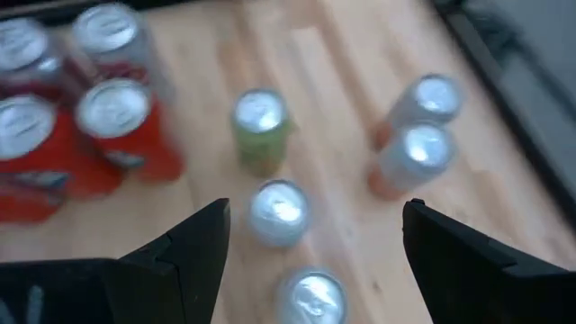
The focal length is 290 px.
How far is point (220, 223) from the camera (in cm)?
8.2
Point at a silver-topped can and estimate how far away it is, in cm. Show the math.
Position in the image: (279, 219)
Endpoints: (279, 179), (279, 247)
Apparent size = 247 - 179 = 68 px
Actual size ~ 6.4 cm
Depth = focal length * actual size / apparent size = 290 * 6.4 / 68 = 27.3 cm
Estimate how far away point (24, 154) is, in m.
0.226
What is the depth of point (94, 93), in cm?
24.3
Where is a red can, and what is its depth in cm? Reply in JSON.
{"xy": [49, 161], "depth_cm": 24.1}
